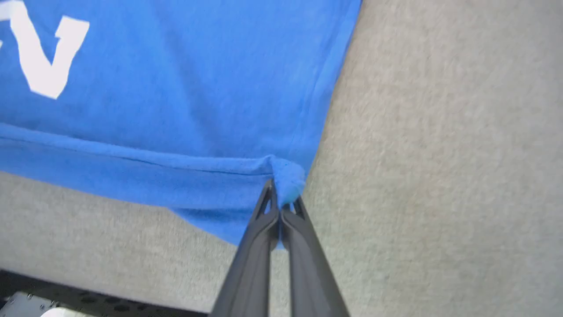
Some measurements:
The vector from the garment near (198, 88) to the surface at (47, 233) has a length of 14.3 centimeters.
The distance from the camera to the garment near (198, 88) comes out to 14.3 centimeters.
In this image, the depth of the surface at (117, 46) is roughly 14.3 centimeters.
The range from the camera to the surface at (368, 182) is 14.1 centimeters.
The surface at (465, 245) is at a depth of 14.1 centimeters.
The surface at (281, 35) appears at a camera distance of 14.5 centimeters.
